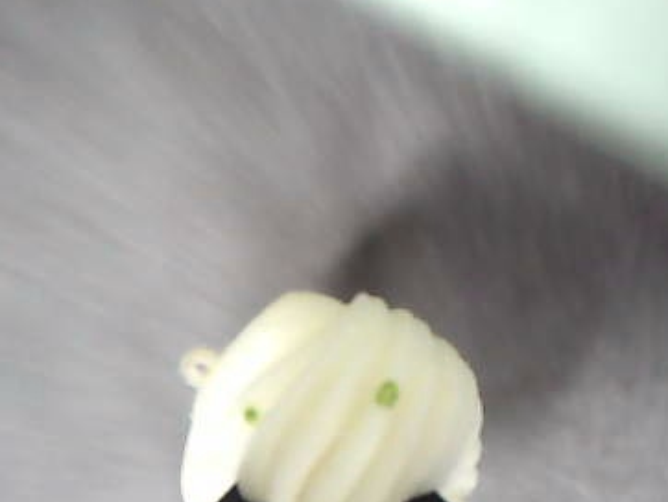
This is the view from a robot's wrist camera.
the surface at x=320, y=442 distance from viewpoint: 10.9 cm.
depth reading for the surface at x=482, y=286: 16.5 cm.
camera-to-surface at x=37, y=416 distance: 18.2 cm.
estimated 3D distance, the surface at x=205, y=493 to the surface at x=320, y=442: 2.4 cm.
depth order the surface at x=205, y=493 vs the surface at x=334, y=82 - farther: The surface at x=334, y=82.
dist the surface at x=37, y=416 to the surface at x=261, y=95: 8.7 cm.
